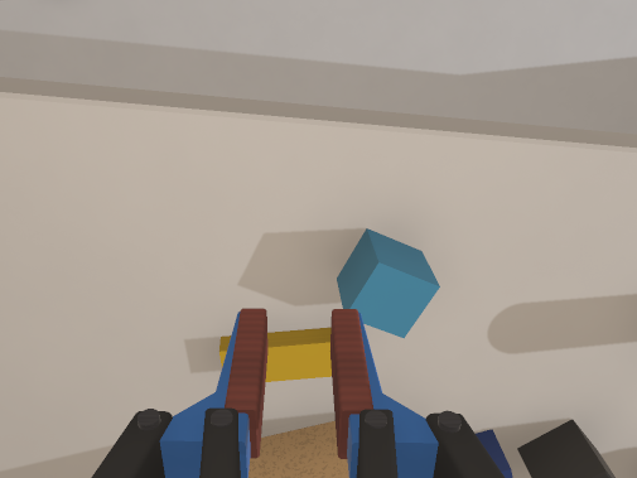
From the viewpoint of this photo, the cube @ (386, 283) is 262 millimeters away.
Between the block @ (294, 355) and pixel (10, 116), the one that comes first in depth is pixel (10, 116).
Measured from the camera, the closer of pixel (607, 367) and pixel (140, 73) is pixel (607, 367).
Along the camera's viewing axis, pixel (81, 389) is 321 millimeters out.
